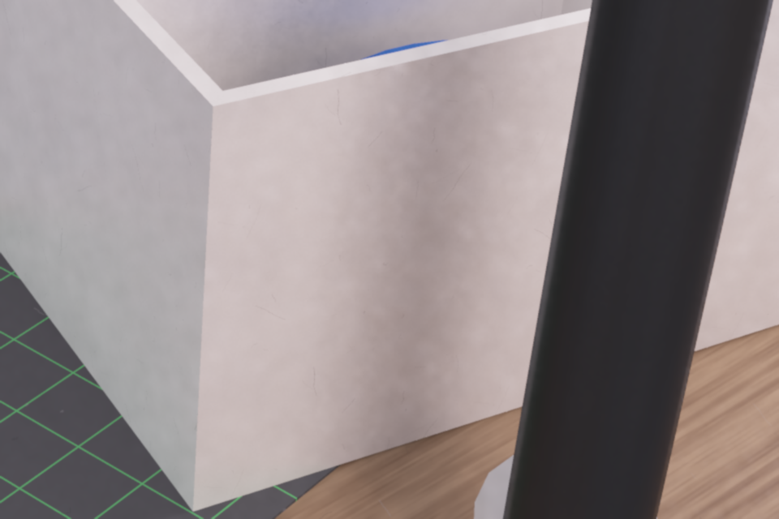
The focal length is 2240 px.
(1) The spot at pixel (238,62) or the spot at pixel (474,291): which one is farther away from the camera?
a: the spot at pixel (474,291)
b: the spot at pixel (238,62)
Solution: b
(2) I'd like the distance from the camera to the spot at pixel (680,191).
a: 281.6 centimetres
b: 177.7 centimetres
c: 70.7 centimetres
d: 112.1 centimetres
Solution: c
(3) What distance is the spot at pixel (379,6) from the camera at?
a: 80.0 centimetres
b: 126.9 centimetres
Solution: b
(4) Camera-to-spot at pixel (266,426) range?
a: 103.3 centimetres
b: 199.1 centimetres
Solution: a
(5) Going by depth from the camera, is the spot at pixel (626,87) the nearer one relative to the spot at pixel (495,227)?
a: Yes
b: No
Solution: a
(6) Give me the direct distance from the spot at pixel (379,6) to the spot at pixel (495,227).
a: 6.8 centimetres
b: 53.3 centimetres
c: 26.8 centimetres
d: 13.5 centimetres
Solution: c
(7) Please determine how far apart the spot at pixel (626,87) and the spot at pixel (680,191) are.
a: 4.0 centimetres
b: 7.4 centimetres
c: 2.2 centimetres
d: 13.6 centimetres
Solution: a
